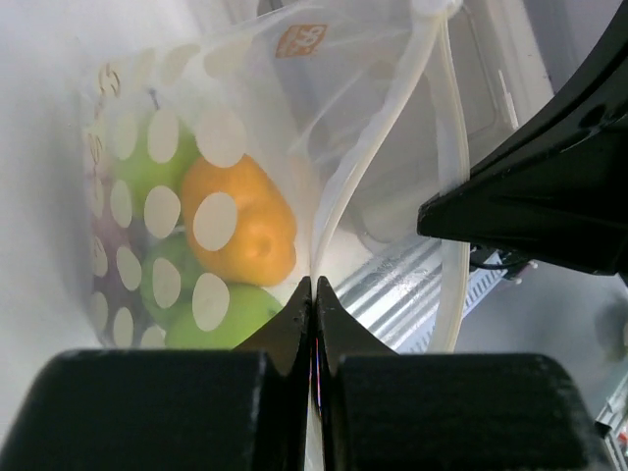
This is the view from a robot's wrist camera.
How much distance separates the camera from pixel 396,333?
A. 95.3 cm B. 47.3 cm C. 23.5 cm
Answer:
B.
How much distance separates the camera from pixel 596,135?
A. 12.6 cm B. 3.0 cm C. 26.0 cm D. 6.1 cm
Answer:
A.
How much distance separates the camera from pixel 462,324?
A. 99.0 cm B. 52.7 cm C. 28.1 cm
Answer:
B.
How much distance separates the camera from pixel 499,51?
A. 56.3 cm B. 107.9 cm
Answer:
A.
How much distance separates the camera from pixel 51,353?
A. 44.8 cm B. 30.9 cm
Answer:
B.
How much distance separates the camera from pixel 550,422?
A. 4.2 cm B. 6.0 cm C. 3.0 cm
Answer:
C.
